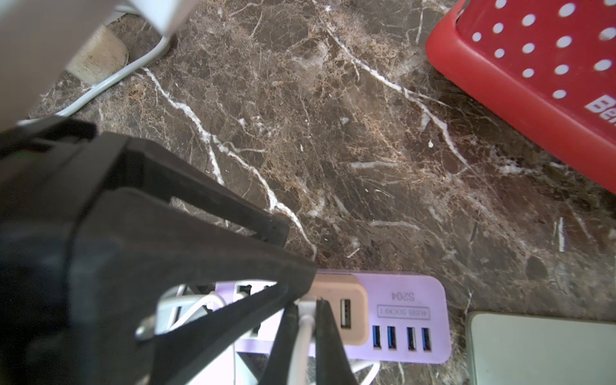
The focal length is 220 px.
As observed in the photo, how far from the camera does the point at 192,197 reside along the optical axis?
9.3cm

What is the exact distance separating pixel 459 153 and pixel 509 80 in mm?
59

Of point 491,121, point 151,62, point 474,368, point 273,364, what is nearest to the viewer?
point 273,364

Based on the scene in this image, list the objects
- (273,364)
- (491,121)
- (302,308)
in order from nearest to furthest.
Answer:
(273,364)
(302,308)
(491,121)

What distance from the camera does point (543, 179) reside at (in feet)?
0.608

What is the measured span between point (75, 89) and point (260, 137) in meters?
0.241

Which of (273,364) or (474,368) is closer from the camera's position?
(273,364)

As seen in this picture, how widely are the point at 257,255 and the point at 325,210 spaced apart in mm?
127

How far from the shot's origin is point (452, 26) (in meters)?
0.181

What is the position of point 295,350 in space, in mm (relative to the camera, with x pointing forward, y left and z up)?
(67, 4, -46)

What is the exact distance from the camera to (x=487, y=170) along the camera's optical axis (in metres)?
0.191

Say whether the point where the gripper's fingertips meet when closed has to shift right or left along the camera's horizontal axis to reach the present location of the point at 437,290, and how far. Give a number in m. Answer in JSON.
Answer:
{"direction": "right", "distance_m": 0.088}

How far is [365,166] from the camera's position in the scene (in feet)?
0.664

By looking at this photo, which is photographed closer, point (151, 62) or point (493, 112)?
point (493, 112)

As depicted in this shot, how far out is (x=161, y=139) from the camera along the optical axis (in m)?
0.230

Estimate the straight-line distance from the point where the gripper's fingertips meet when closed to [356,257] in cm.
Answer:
9.8

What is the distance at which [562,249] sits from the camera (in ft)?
0.562

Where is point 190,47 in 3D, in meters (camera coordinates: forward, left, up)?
(0.257, 0.140, 0.160)

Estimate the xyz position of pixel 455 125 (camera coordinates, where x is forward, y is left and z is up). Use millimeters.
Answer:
(204, -141, 57)

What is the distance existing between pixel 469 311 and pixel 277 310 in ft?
0.531

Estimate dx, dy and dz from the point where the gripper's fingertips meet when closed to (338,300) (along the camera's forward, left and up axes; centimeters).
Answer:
(1.1, -1.5, 0.1)

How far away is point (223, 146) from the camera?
0.221m

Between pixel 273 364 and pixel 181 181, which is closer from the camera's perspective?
pixel 273 364

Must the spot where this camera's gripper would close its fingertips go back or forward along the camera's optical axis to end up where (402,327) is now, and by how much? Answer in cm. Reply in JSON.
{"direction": "forward", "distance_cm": 4.5}

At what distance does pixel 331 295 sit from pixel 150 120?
256 millimetres

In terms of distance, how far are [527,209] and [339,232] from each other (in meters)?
0.158

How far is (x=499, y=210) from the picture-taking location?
0.599 feet
